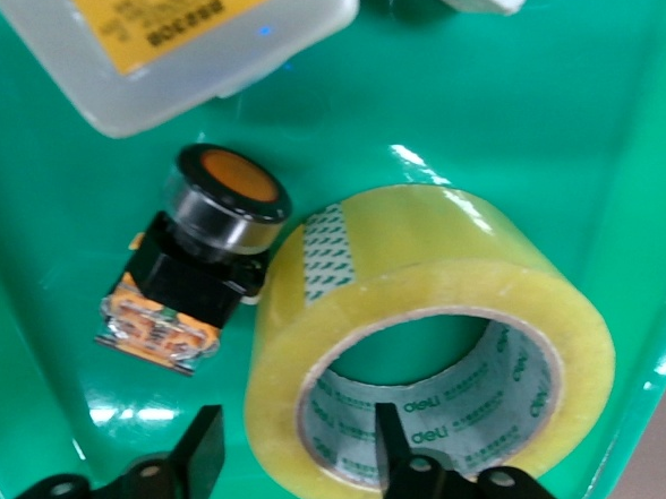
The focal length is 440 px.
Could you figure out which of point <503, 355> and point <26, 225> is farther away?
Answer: point <503, 355>
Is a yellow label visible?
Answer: Yep.
